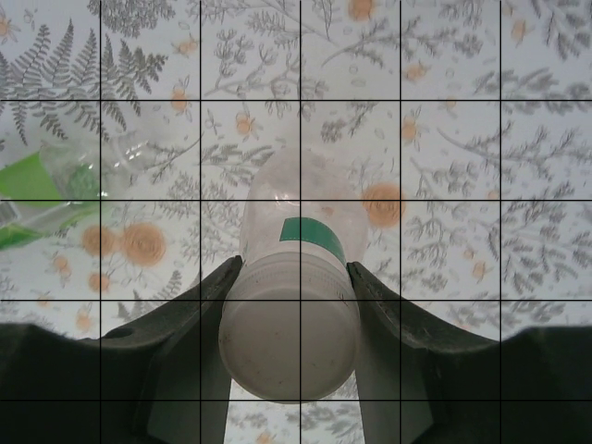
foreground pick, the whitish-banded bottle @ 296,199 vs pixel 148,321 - Pixel 148,321
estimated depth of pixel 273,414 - 35.4 cm
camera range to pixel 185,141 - 31.1 cm
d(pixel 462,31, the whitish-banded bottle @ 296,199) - 19.2 cm
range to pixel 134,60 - 30.0 cm
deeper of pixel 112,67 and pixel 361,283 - Pixel 112,67
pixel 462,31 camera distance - 29.3 cm
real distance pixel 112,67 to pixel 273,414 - 34.8 cm
